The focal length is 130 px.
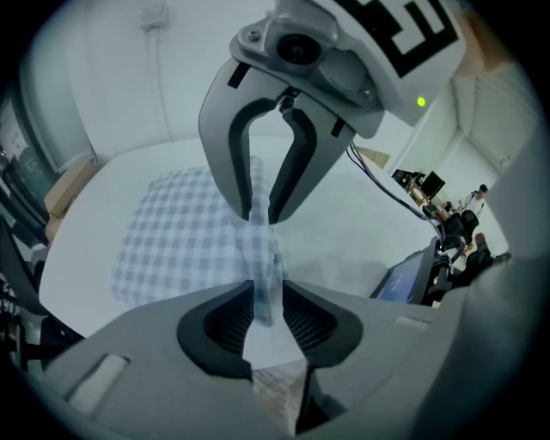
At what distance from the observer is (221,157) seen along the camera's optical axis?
0.095 m

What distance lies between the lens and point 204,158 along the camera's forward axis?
12.32 inches

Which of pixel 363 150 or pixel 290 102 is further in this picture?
pixel 363 150

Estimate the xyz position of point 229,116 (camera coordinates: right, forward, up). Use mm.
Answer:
(-31, 76, 73)

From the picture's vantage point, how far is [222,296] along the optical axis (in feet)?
0.213

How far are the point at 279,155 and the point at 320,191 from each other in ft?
0.594

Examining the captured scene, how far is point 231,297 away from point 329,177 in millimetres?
341

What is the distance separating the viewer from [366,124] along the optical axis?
83mm

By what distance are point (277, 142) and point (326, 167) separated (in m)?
0.408

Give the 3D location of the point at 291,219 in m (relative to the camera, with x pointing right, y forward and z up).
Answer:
(0.031, 0.213, -0.002)

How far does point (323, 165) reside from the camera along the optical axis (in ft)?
0.344

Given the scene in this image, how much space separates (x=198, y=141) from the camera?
0.394 metres

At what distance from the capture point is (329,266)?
0.169 m

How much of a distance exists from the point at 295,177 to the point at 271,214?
1.68 inches

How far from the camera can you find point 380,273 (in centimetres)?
16.6

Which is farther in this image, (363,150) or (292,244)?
(363,150)

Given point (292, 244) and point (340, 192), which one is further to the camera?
point (340, 192)
